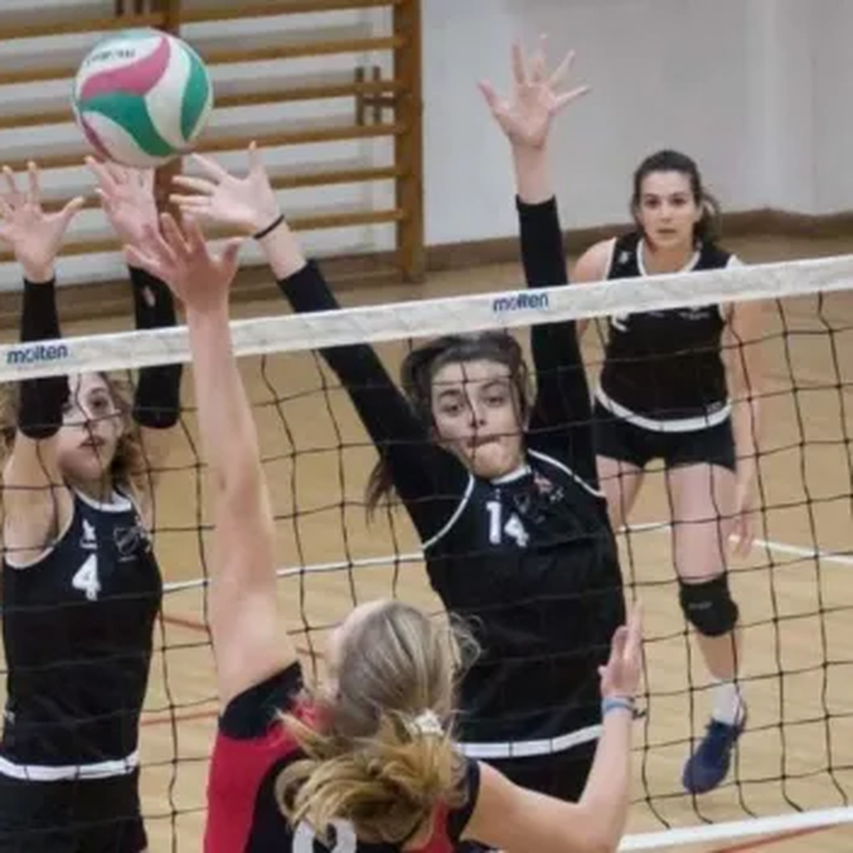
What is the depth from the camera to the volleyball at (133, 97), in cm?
908.4
